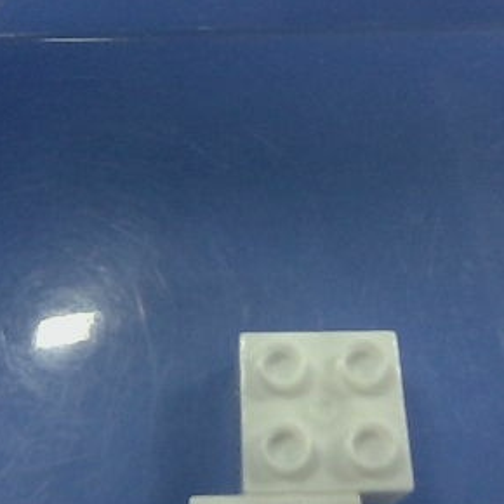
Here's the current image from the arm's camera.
Q: With fingers that open to 14 millimeters, is the resting white block at column 329, row 409 too wide for the gripper to close around it?
A: yes
Q: Picture the camera frozen in place: which way must the resting white block at column 329, row 409 move to reach the horizontal centre of the image?
A: left
